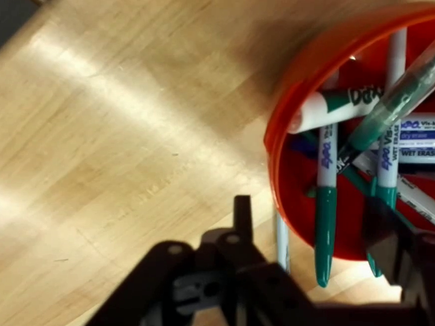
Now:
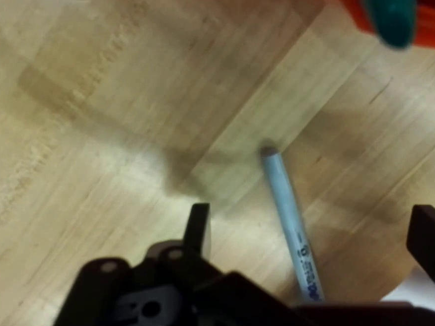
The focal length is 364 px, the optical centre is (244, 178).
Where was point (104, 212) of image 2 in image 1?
[152, 243]
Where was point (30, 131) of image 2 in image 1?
[118, 202]
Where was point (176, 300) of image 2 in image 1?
on the gripper
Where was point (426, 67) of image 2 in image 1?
hidden
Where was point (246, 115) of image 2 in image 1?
hidden
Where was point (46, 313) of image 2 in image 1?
[101, 289]
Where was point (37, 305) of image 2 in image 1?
[97, 284]
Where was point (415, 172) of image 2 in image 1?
hidden
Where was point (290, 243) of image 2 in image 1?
hidden
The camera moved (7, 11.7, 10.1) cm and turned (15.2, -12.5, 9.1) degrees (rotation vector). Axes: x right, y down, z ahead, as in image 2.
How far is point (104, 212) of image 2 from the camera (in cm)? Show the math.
Match in image 1: (152, 243)
Lens distortion: small
Without the rotation = (152, 243) rotated by (-15.2, 12.5, -9.1) degrees = (249, 355)
Parallax in x = 249 - 104 = 145 px
Pixels from centre = 249 - 244 = 5 px
Depth = (focal length · move right - pixels from centre · move ahead) / parallax = (364 · 7 - 5 · 10.1) / 145 = (2548 - 50.5) / 145 = 2497.5 / 145 = 17.2 cm
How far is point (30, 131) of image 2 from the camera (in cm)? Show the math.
Match in image 1: (118, 202)
Lens distortion: small
Without the rotation = (118, 202) rotated by (-15.2, 12.5, -9.1) degrees = (210, 313)
Parallax in y = 313 - 131 = 182 px
Pixels from centre = 313 - 178 = 135 px
Depth = (focal length · move down - pixels from centre · move ahead) / parallax = (364 · 11.7 - 135 · 10.1) / 182 = (4258.8 - 1363.5) / 182 = 2895.3 / 182 = 15.9 cm
